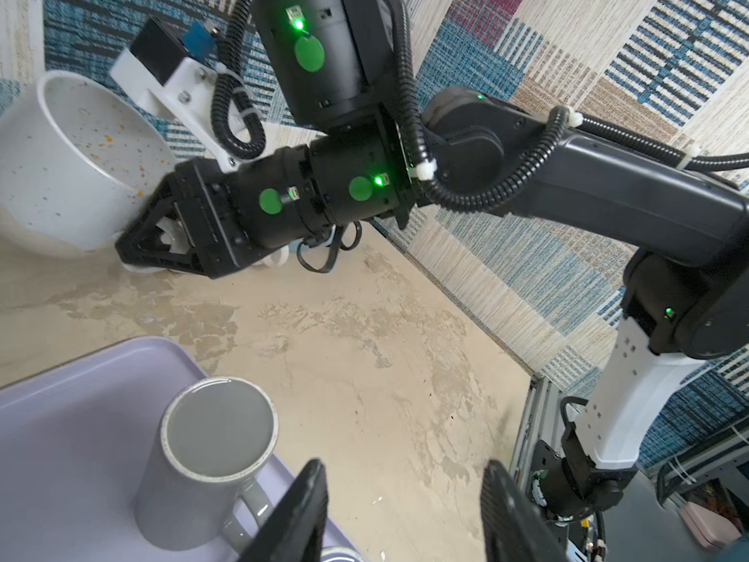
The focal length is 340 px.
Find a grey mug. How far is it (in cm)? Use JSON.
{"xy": [215, 441], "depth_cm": 23.0}
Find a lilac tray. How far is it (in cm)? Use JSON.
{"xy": [48, 443], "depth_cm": 26.8}
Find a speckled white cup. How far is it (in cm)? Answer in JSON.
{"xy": [68, 164], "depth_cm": 19.8}
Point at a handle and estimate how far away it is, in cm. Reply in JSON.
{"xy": [255, 499], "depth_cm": 24.1}
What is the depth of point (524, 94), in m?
0.666
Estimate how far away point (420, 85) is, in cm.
75.8
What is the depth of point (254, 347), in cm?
42.9
